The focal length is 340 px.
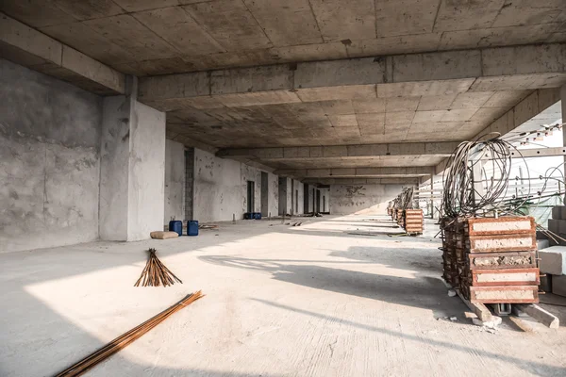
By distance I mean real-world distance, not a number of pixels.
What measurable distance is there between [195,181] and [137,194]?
8.33m

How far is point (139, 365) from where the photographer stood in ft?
7.95

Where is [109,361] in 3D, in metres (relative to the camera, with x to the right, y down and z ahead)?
(-1.25, 1.25, 2.48)

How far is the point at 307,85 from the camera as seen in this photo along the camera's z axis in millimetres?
8461

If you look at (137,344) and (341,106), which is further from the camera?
(341,106)

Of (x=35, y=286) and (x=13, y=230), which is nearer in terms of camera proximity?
(x=35, y=286)

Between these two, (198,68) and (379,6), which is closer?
(379,6)

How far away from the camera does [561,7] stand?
595 centimetres

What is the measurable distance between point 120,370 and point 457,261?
3736 mm

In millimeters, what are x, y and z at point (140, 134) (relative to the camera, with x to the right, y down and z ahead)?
(-4101, -1557, 9828)

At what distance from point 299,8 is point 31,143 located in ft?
21.7

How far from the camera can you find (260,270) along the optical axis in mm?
5855

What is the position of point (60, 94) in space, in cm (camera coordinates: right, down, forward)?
(-555, -235, 856)

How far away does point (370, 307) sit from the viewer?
12.5 ft

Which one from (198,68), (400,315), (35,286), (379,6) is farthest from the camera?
(198,68)

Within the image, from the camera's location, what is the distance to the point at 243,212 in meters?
24.2

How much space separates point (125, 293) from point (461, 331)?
3.79 meters

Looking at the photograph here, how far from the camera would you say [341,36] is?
7141 mm

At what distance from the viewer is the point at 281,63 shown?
8617 mm

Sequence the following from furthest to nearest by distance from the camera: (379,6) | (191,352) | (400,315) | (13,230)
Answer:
1. (13,230)
2. (379,6)
3. (400,315)
4. (191,352)

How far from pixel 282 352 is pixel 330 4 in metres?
5.66

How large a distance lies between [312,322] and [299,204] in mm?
35851

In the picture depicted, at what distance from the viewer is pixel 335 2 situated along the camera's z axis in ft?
19.4
